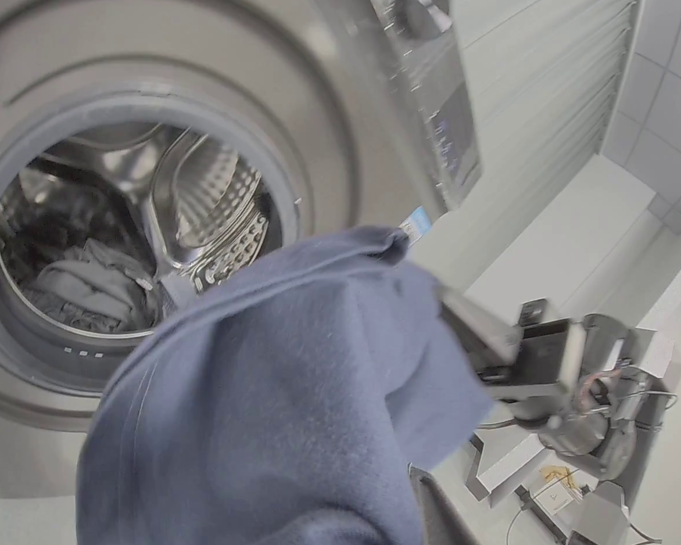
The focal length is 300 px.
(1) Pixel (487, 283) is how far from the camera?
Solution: 98.7 inches
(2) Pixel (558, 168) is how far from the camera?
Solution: 80.8 inches
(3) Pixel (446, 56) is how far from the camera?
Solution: 10.4 inches
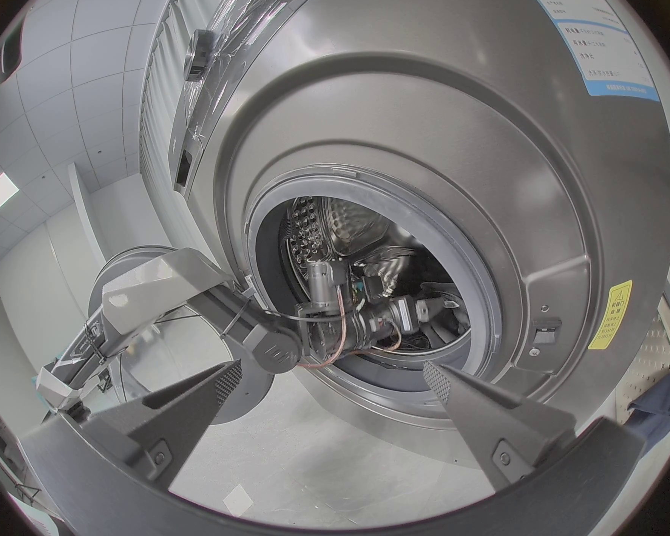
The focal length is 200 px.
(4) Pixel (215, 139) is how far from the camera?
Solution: 6.6 inches
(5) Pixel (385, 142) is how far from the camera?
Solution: 4.0 inches
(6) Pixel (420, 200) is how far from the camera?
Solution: 4.2 inches
